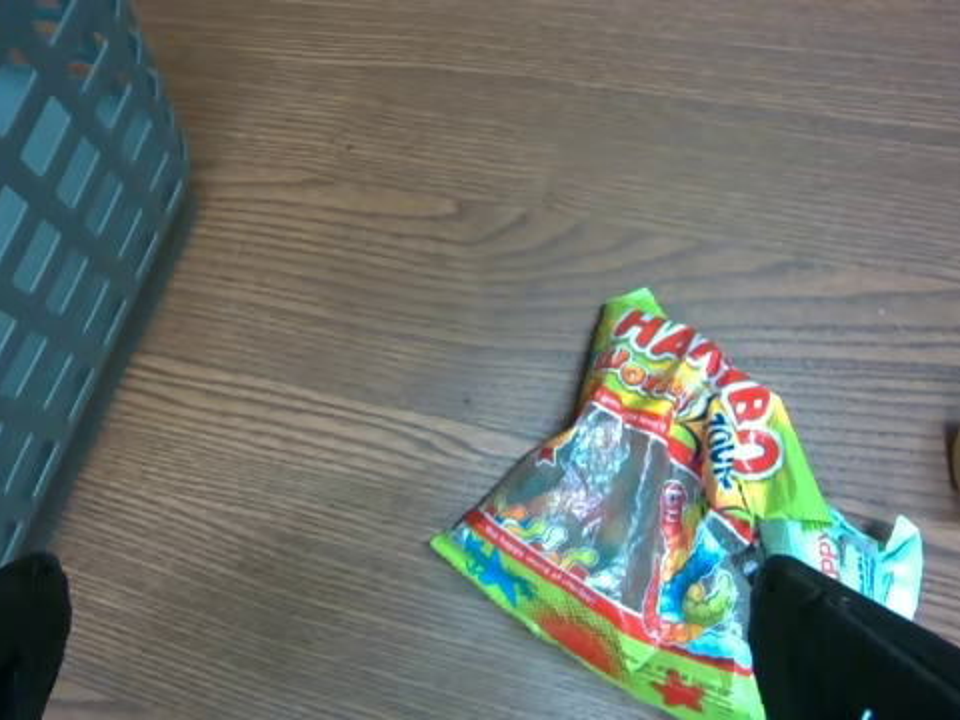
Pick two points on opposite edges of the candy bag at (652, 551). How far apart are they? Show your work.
Real size ≈ 13.5 cm
Edge pixels: (577, 655), (770, 392)
Apparent size = sqrt((770 - 577)^2 + (655 - 392)^2) = 326 px
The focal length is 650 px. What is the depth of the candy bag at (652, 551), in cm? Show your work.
Distance = focal length * real size / apparent size = 650 * 13.5 / 326 = 26.9 cm
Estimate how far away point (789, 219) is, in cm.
34.1
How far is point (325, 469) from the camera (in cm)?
32.3
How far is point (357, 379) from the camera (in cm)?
33.5
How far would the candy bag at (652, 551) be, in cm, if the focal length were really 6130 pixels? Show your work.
Distance = focal length * real size / apparent size = 6130 * 13.5 / 326 = 253.8 cm
